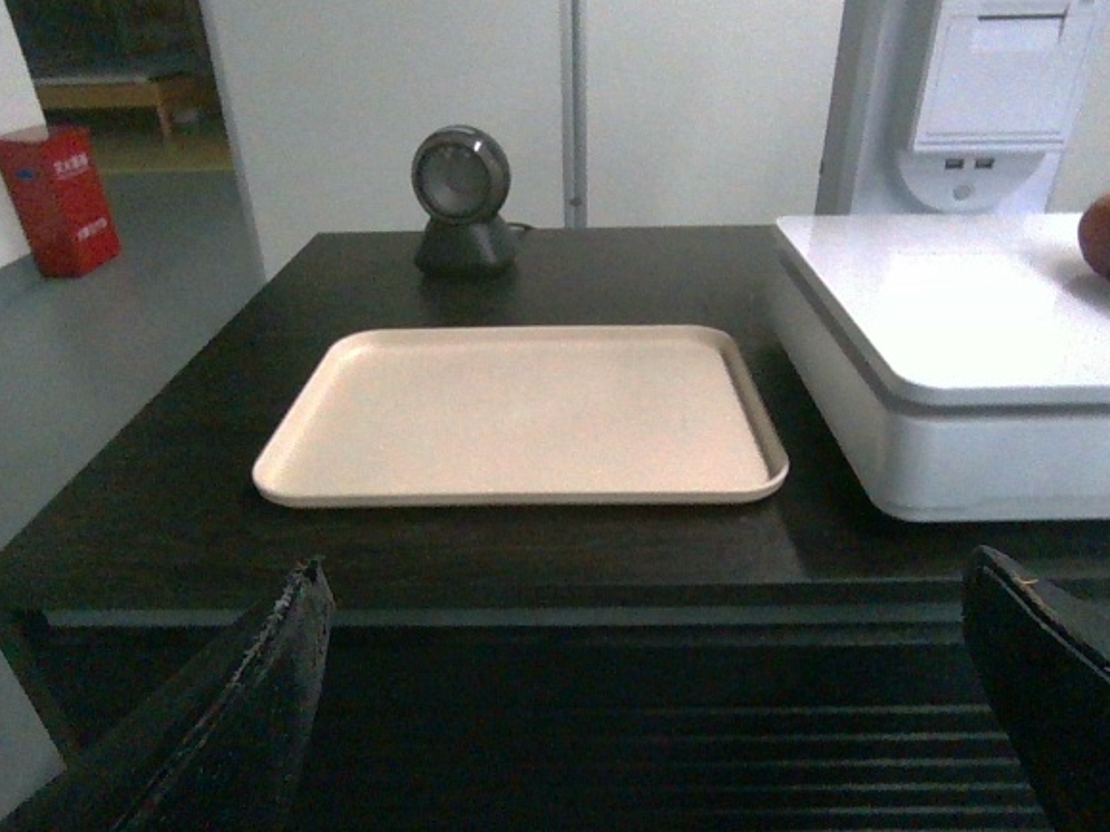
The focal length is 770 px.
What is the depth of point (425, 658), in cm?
37.3
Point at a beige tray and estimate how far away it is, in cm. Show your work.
Location: (450, 416)
Endpoints: (285, 418), (765, 413)
Span in pixels = √((765 - 285)² + (418 - 413)²) = 480 px
Actual span ≈ 30.4 cm
Depth = focal length × actual span / span in pixels = 770 × 30.4 / 480 = 48.8 cm
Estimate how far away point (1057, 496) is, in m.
0.36
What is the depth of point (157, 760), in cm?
6.8
